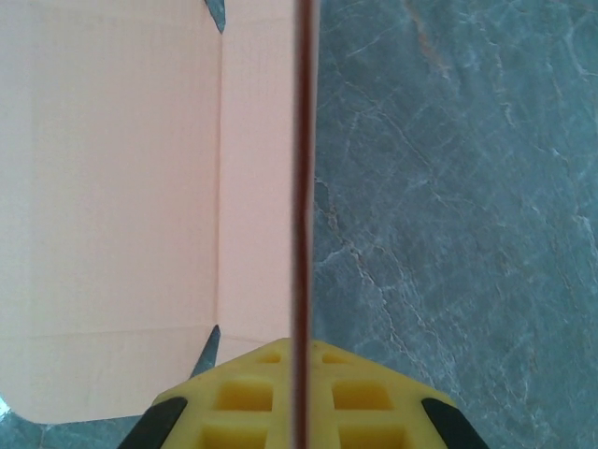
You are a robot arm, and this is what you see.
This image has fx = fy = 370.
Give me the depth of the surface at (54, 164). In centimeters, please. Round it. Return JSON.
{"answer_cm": 15}
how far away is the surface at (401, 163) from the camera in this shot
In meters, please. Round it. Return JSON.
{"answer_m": 0.20}
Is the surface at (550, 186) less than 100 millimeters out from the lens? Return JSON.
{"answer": false}
